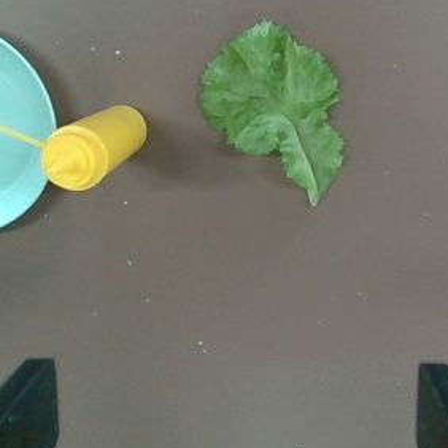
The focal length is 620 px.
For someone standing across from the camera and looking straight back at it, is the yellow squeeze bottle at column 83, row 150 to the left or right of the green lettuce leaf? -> right
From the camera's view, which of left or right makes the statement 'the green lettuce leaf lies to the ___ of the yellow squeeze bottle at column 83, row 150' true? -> right
